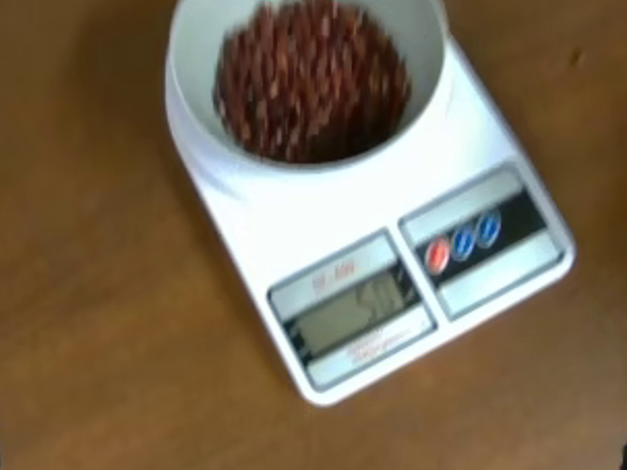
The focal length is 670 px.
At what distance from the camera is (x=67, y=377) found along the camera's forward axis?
0.346m

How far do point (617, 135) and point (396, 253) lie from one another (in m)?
0.144

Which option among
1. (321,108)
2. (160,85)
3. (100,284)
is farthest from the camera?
(160,85)

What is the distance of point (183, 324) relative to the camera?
35.0cm

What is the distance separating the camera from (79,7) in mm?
391

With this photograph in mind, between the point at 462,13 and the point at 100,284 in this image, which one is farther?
the point at 462,13

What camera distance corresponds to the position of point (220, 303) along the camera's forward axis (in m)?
0.351

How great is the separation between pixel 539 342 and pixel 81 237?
0.245m

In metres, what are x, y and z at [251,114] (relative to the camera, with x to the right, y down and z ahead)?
(-0.029, -0.057, 0.319)

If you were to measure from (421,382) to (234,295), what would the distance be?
4.12 inches

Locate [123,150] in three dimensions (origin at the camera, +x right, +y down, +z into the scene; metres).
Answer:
(-0.105, -0.047, 0.371)

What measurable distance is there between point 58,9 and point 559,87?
293mm

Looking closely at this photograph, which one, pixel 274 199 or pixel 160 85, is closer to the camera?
pixel 274 199

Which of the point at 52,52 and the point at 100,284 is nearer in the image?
the point at 100,284

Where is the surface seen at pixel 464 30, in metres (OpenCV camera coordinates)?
(0.087, -0.118, 0.380)

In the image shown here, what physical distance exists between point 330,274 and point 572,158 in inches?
5.86

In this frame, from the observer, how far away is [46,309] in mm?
353

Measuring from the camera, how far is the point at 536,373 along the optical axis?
0.339 meters

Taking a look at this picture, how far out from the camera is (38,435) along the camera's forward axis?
1.115 feet

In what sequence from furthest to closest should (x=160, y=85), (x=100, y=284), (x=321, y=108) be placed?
(x=160, y=85), (x=100, y=284), (x=321, y=108)

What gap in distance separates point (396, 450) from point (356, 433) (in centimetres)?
2.1

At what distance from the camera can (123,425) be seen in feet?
1.115

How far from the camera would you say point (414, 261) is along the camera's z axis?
332 millimetres
